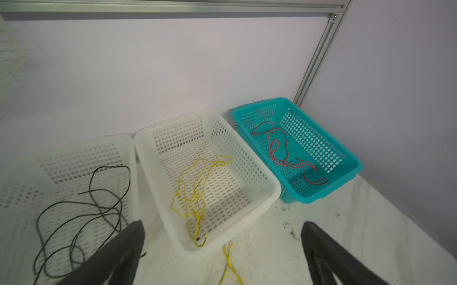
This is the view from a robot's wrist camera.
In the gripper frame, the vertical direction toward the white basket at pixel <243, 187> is down.
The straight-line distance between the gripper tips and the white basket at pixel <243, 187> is 397 millimeters.
